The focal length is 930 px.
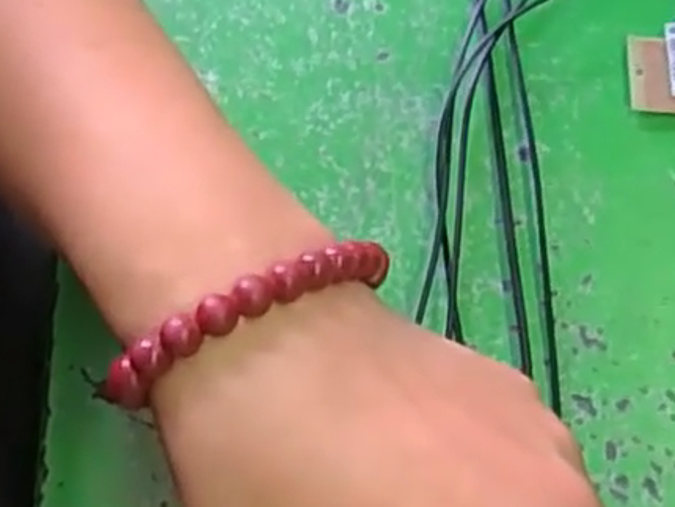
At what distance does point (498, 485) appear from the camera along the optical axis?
18.2cm

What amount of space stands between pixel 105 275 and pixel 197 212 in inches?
0.87

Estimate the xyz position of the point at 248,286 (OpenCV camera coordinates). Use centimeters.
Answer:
(-1.7, 0.6, 17.9)

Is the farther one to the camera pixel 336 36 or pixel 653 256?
pixel 336 36

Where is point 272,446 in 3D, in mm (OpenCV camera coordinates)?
(-12, 35, 176)

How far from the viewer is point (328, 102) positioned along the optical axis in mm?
285

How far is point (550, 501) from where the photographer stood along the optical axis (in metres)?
0.185

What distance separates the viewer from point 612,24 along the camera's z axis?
0.921ft

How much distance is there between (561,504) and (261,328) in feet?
0.220

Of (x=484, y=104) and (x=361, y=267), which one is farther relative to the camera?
(x=484, y=104)

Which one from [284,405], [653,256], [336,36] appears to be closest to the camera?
[284,405]

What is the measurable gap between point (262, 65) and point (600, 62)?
105 millimetres

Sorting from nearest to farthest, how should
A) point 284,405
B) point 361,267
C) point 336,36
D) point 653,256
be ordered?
1. point 284,405
2. point 361,267
3. point 653,256
4. point 336,36

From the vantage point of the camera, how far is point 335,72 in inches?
11.34

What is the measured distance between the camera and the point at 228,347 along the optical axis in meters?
0.180

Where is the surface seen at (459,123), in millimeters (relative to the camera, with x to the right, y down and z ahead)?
(36, -39, 274)

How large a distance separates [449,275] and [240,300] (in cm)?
10.1

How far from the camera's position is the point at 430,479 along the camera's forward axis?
0.179 meters

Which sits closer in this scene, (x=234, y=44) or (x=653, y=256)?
(x=653, y=256)

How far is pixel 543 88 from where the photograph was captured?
0.918 feet

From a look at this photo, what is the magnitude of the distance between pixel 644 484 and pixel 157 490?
128 millimetres

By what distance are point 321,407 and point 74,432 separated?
11.2 centimetres

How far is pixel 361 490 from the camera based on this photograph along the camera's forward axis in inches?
6.89
